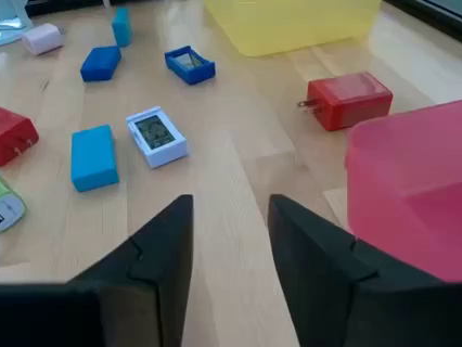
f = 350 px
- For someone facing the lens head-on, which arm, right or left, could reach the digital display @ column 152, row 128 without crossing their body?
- right
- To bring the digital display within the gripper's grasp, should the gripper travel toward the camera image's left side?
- yes
